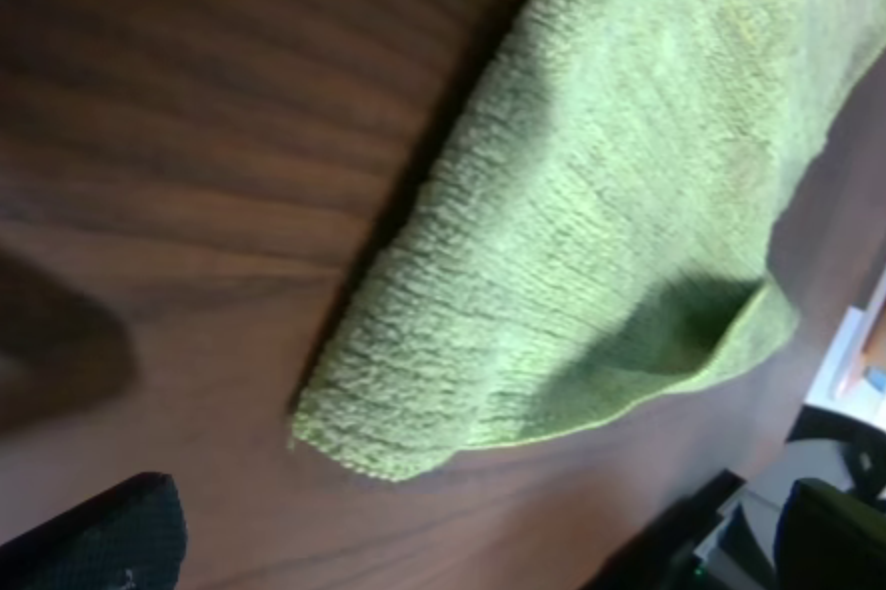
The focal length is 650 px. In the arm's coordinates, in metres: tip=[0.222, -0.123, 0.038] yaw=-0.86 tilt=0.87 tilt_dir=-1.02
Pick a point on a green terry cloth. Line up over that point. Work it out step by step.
Green terry cloth: at (569, 297)
Where the gripper would land: (258, 355)
Gap right in the picture ≈ 0.094 m
Gap up in the picture ≈ -0.029 m (measured parallel to the ground, though from here the point appears above the landing spot)
Picture right, in the arm's axes = (cos(yaw), sin(yaw)) = (cos(-0.86), sin(-0.86)) = (0.652, -0.758)
Picture up, in the arm's axes = (-sin(yaw), cos(yaw)) = (0.758, 0.652)
Move = gap right · picture right + gap up · picture up = 0.094 · (0.652, -0.758) + (-0.029) · (0.758, 0.652) = (0.039, -0.090) m
Target = tip + move = (0.222, -0.123) + (0.039, -0.090) = (0.261, -0.213) m
Distance to move = √(0.039² + (-0.090)²) = 0.098 m
Lined up before moving (within 0.02 m)? 0.098 ≥ 0.02, so no
